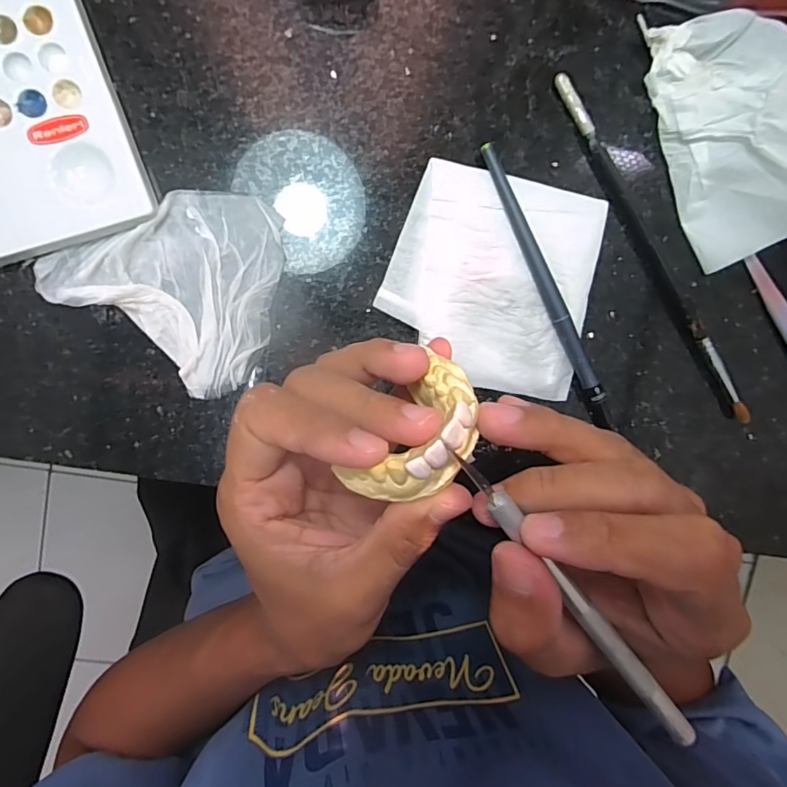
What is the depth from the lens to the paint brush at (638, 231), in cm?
22.6
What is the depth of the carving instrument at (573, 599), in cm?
14.9
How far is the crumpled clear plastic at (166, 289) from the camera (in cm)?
20.3
